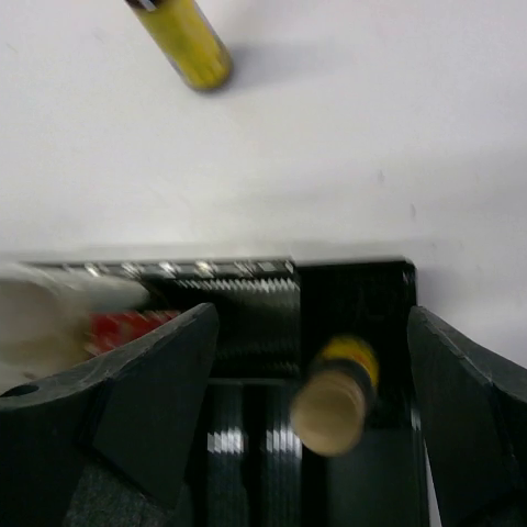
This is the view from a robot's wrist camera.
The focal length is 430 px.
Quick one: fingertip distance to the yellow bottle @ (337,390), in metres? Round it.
0.04 metres

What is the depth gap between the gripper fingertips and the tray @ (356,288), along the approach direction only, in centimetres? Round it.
11 centimetres

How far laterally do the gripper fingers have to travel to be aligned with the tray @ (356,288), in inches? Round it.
right by 1 inch

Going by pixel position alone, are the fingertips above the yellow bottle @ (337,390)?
yes

